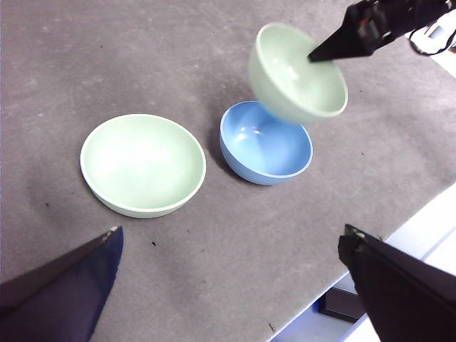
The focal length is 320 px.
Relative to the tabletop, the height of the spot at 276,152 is 1.6 centimetres.
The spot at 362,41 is 19.3 centimetres above the tabletop.
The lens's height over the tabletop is 36.2 centimetres.
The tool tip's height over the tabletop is 24.4 centimetres.
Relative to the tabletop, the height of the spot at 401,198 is 0.0 centimetres.
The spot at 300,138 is 4.8 centimetres above the tabletop.
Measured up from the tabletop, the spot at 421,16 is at 24.1 centimetres.
